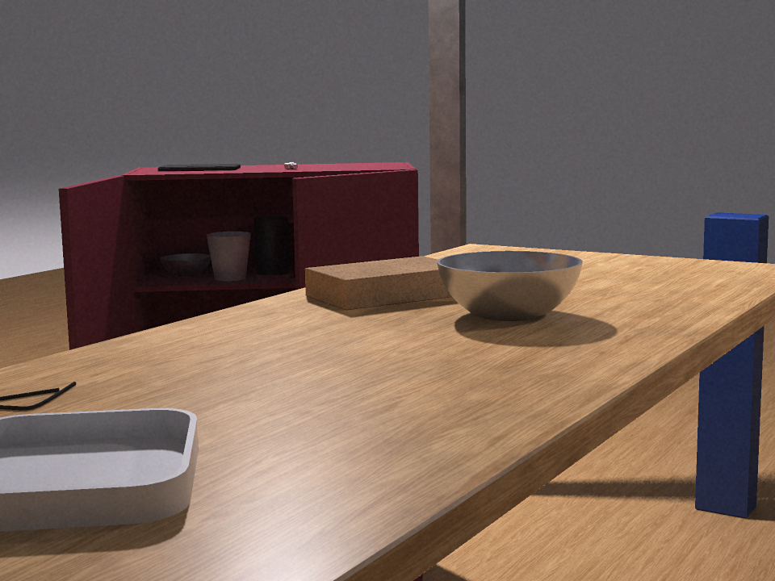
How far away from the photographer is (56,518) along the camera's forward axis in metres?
0.628

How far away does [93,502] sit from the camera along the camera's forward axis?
629 millimetres

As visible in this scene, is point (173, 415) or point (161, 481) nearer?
point (161, 481)

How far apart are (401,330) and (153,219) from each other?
133.4 cm

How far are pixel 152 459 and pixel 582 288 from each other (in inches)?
28.34

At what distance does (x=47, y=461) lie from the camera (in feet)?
2.411

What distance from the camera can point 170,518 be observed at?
2.105 ft

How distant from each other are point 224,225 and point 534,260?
1.226 metres

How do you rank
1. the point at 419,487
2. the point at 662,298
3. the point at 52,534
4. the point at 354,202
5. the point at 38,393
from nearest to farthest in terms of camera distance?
the point at 52,534
the point at 419,487
the point at 38,393
the point at 662,298
the point at 354,202

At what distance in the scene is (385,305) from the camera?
125.3 cm

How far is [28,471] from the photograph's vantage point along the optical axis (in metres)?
0.715

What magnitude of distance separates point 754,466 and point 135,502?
2311 millimetres

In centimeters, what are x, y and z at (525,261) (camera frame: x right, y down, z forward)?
(15.0, -3.2, 124.7)

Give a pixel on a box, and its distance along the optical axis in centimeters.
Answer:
(376,282), 124.2 centimeters

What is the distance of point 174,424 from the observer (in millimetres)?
779

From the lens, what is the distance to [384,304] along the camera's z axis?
125.1 centimetres

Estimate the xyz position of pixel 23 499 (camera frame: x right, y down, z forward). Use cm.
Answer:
(-19.9, 11.4, 62.5)

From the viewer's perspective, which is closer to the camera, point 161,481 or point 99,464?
point 161,481
